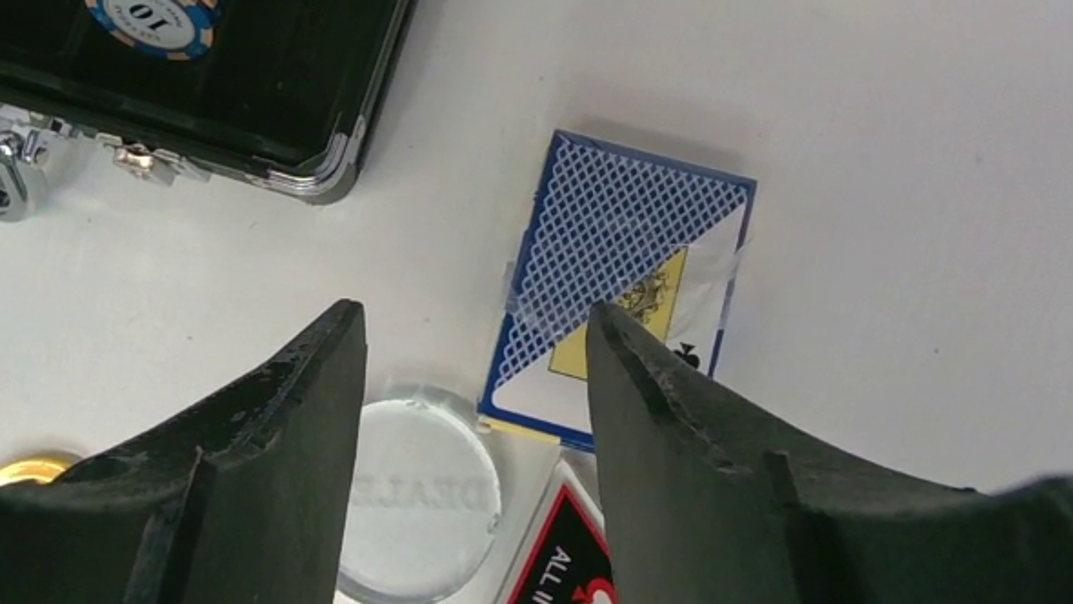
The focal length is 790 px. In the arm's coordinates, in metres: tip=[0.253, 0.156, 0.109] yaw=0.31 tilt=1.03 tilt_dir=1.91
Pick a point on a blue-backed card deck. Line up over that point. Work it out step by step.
Blue-backed card deck: pixel (626, 244)
Going straight down, the gripper lands at: (493, 321)
Error right in the picture ≈ 0.041 m
Error up in the picture ≈ 0.023 m
Picture right, in the arm's axes = (cos(yaw), sin(yaw)) = (cos(0.31), sin(0.31)) = (0.952, 0.305)
Picture up, in the arm's axes = (-sin(yaw), cos(yaw)) = (-0.305, 0.952)
Move = error right × picture right + error up × picture up = 0.041 × (0.952, 0.305) + 0.023 × (-0.305, 0.952) = (0.032, 0.034) m
Target = tip + move = (0.253, 0.156) + (0.032, 0.034) = (0.285, 0.190) m
Length of the move = √(0.032² + 0.034²) = 0.047 m
Lined up before the move (within 0.02 m)? 0.047 ≥ 0.02, so no
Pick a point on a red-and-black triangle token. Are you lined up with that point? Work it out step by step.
Red-and-black triangle token: pixel (557, 590)
Going straight down, the gripper lands at: (493, 321)
Error right in the picture ≈ 0.019 m
Error up in the picture ≈ -0.081 m
Picture right, in the arm's axes = (cos(yaw), sin(yaw)) = (cos(0.31), sin(0.31)) = (0.952, 0.305)
Picture up, in the arm's axes = (-sin(yaw), cos(yaw)) = (-0.305, 0.952)
Move = error right × picture right + error up × picture up = 0.019 × (0.952, 0.305) + (-0.081) × (-0.305, 0.952) = (0.043, -0.071) m
Target = tip + move = (0.253, 0.156) + (0.043, -0.071) = (0.296, 0.085) m
Length of the move = √(0.043² + (-0.071)²) = 0.083 m
Lined up (within 0.02 m)? 0.083 ≥ 0.02, so no
